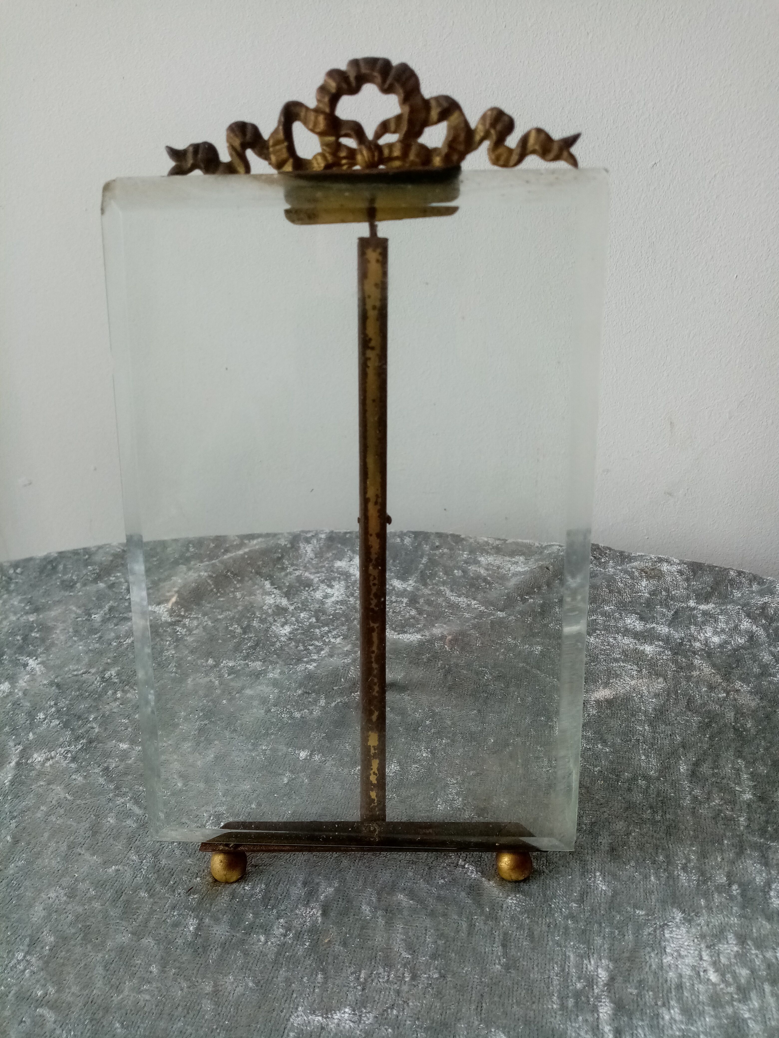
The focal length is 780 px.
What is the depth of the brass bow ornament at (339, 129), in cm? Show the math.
Edges: (165, 147), (569, 147)
Actual span ≈ 9.1 cm
Apparent span = 569 − 165 = 404 px
Depth = focal length × actual span / apparent span = 780 × 9.1 / 404 = 17.6 cm
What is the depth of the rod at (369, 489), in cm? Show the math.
Edges: (373, 231), (377, 821)
Actual span ≈ 15.4 cm
Apparent span = √((377 − 373)² + (821 − 231)²) = 590 px
Depth = focal length × actual span / apparent span = 780 × 15.4 / 590 = 20.4 cm
